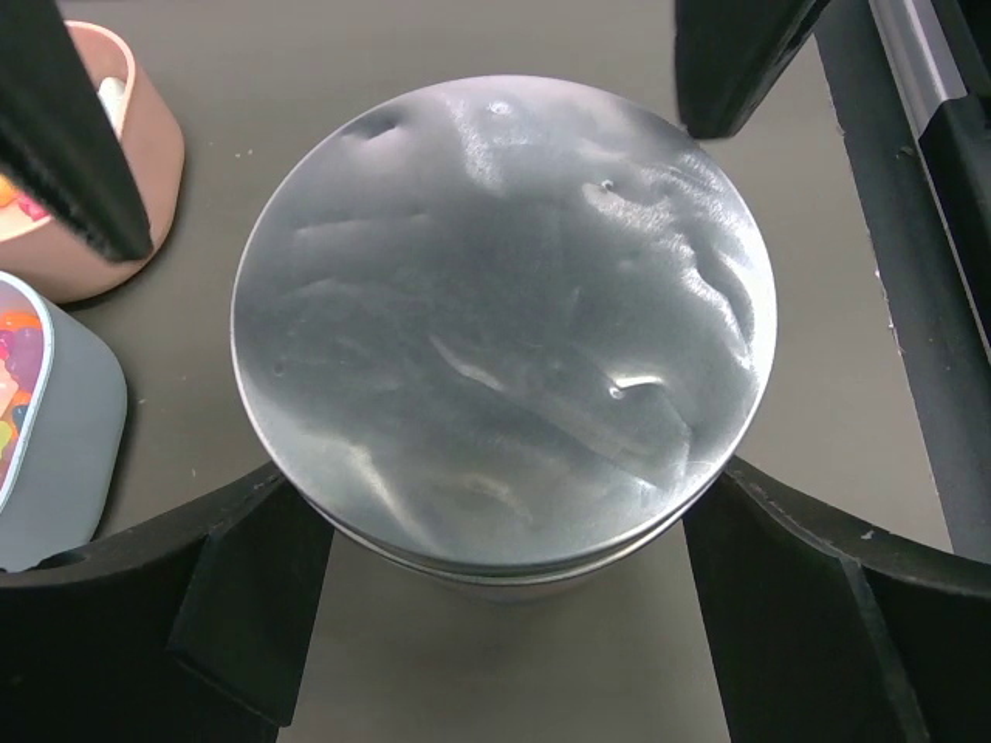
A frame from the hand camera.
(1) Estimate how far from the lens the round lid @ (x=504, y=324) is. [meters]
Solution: That's 0.085 meters.
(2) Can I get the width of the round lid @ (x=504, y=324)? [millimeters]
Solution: Somewhere near 78 millimeters.
